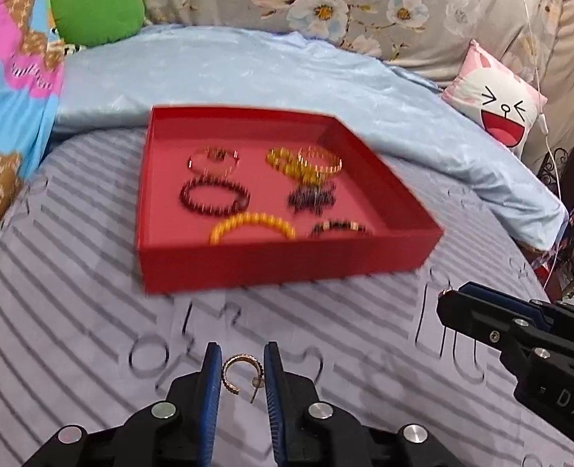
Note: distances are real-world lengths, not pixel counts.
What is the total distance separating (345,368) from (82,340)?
0.17 m

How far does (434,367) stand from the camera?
207 mm

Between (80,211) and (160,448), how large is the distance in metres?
0.25

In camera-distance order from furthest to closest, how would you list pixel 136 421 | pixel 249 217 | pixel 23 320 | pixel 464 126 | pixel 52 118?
pixel 464 126 → pixel 52 118 → pixel 249 217 → pixel 23 320 → pixel 136 421

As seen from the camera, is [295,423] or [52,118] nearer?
[295,423]

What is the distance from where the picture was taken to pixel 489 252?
1.149 ft

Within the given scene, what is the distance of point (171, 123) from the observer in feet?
1.13

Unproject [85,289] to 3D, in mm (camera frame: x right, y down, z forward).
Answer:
(-142, 37, 185)

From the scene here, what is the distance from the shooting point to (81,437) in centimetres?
5.3

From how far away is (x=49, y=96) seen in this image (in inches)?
12.61

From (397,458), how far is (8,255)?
29.2 cm

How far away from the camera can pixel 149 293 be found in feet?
0.63

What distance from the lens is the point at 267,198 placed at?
0.31 meters

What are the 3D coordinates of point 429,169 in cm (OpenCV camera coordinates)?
(24.6, -11.3, 48.7)

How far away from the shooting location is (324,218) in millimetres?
305

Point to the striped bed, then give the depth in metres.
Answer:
[49,326], 0.155 metres

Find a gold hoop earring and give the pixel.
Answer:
(240, 373)

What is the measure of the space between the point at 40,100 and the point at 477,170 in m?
0.74

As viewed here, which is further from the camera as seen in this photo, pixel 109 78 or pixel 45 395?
pixel 109 78
